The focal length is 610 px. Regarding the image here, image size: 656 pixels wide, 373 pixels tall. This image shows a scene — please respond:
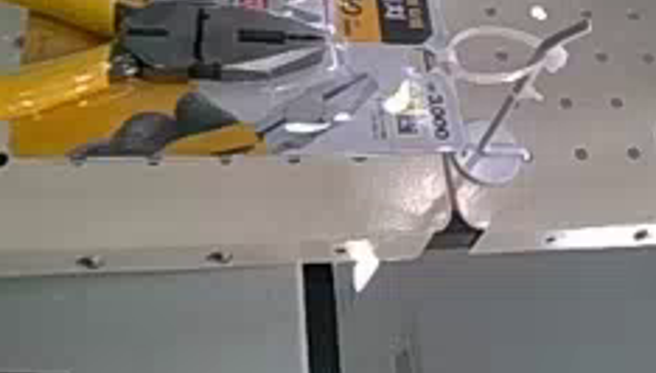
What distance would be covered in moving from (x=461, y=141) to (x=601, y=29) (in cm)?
18.4

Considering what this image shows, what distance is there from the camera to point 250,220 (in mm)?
250

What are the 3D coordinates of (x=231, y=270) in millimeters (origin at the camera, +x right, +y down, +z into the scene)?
(-41, 36, 269)

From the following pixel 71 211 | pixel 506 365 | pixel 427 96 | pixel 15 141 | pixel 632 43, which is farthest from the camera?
pixel 506 365

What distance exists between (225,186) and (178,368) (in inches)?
2.96

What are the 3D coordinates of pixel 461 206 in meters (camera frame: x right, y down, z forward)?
(0.059, 0.009, 0.265)

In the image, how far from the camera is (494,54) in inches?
11.99

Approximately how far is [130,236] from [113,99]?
0.08 metres

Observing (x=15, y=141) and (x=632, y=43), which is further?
(x=632, y=43)

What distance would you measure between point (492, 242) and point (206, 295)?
127 millimetres

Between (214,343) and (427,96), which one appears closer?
(427,96)

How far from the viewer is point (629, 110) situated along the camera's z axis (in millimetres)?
300

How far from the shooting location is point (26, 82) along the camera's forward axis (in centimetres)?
16.6

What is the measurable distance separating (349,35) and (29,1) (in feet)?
0.31

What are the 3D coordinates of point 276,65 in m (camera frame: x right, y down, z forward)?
(-0.015, -0.036, 0.182)

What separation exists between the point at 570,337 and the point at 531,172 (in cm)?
73.2

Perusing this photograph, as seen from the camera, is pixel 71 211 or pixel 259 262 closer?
pixel 71 211

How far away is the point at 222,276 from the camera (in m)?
0.27

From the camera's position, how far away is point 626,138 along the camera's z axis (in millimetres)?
292

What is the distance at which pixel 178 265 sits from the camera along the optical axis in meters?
0.26

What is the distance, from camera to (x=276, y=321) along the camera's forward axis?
26.4 cm

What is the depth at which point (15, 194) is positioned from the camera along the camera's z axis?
0.24 m

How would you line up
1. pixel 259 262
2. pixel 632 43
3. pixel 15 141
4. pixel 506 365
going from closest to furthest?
pixel 15 141, pixel 259 262, pixel 632 43, pixel 506 365
